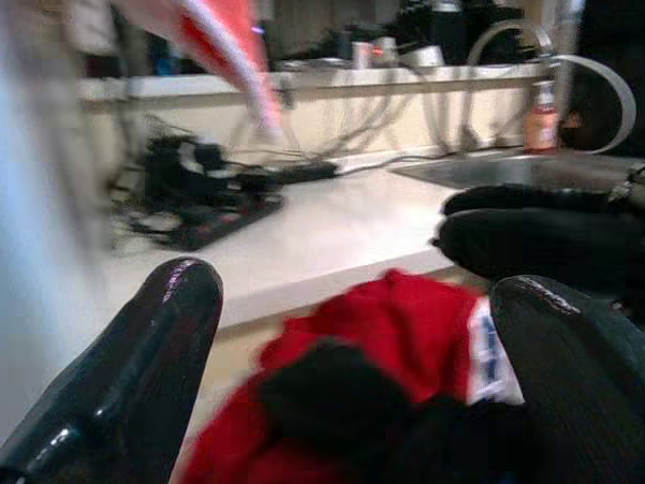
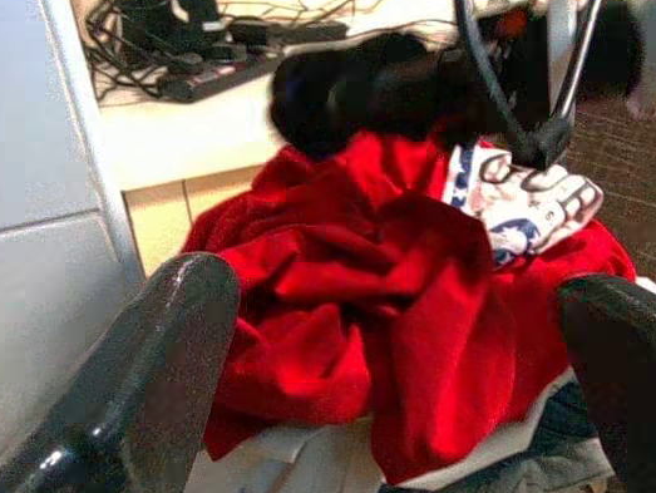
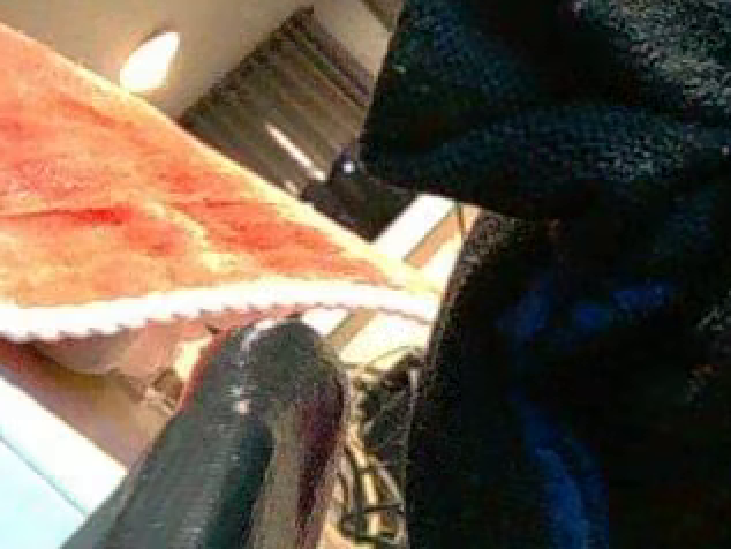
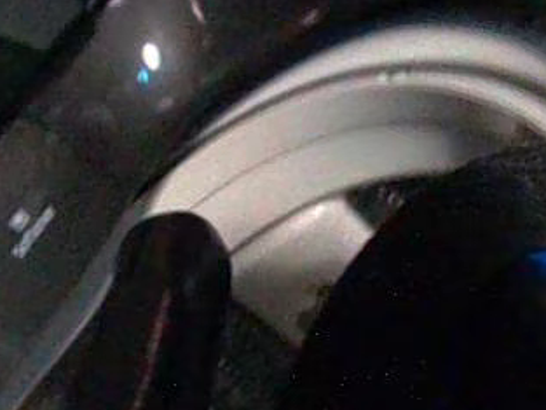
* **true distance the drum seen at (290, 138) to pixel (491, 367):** 370 mm
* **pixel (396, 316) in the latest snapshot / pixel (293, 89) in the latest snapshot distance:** 336 mm
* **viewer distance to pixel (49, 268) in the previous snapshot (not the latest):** 339 mm
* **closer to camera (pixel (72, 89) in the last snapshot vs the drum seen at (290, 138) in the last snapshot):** Pixel (72, 89) in the last snapshot
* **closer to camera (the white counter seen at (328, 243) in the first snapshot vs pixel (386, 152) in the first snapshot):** The white counter seen at (328, 243) in the first snapshot
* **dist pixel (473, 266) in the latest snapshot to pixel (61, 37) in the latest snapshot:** 318 mm
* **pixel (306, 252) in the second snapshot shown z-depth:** 251 mm
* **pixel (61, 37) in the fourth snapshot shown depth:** 360 mm
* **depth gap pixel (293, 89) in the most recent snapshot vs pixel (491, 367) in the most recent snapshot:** 343 mm
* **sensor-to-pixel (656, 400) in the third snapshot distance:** 77 mm
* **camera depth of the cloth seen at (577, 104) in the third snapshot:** 71 mm
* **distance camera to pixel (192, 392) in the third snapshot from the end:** 80 mm
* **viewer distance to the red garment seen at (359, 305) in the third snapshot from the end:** 239 mm
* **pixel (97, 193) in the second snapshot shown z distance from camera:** 282 mm
